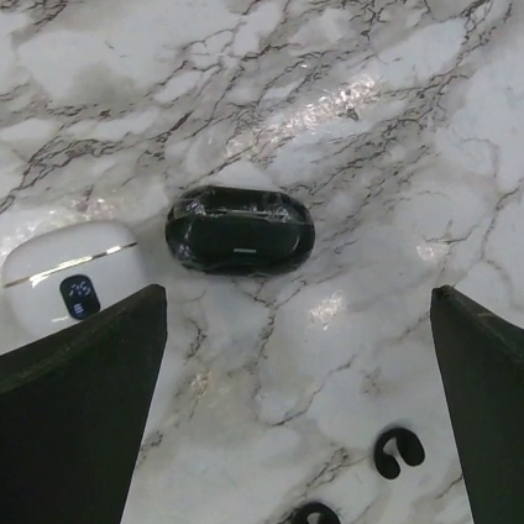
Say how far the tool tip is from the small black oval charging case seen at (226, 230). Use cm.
7.0
